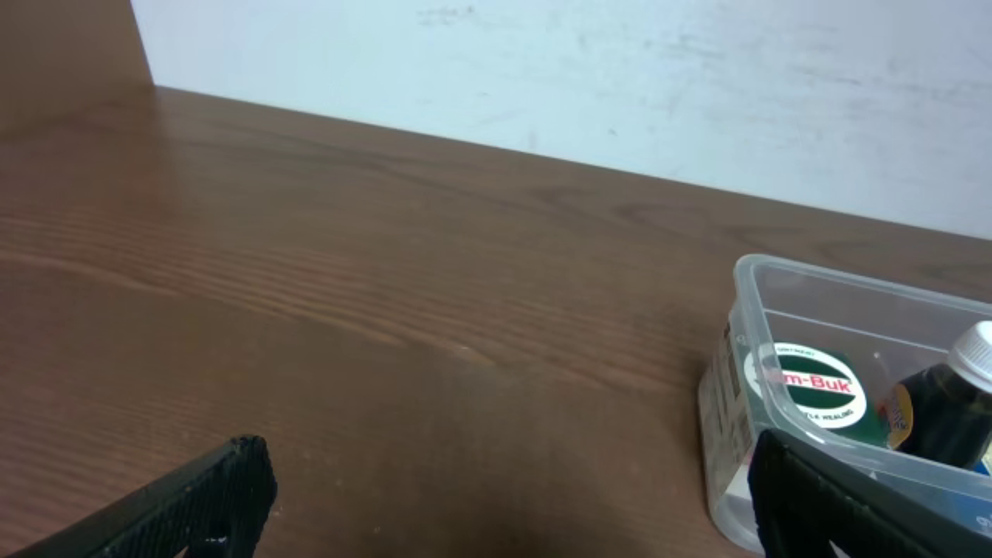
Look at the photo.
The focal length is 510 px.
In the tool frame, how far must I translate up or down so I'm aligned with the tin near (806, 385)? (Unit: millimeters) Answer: Down: 87 millimeters.
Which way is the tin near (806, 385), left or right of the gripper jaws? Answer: Right.
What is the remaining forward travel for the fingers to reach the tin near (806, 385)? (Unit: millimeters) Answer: Roughly 133 millimeters.
